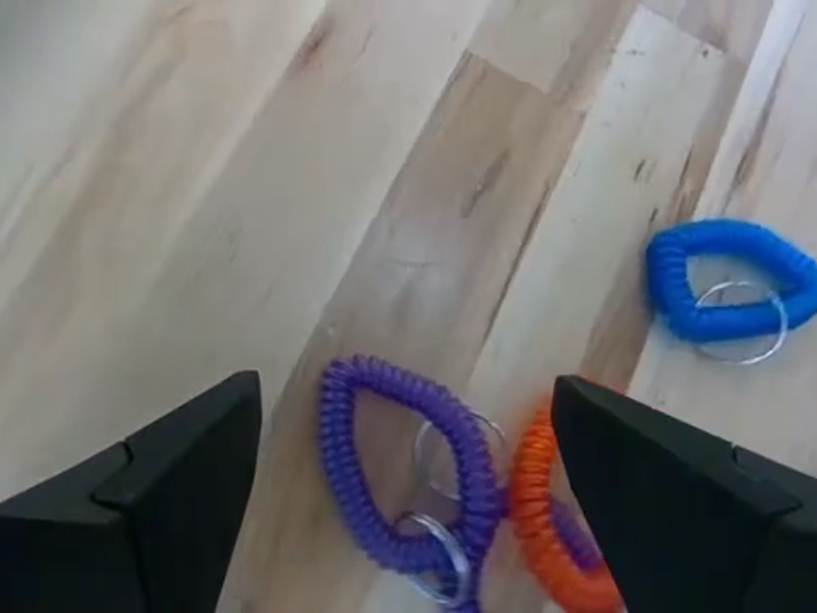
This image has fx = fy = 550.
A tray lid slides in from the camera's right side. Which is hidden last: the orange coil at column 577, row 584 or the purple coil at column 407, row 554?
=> the purple coil
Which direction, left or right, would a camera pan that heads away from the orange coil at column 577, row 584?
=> left
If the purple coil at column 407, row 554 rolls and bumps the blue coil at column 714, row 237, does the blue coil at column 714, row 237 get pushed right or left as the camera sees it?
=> right
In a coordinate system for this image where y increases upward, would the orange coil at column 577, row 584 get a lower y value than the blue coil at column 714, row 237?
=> yes
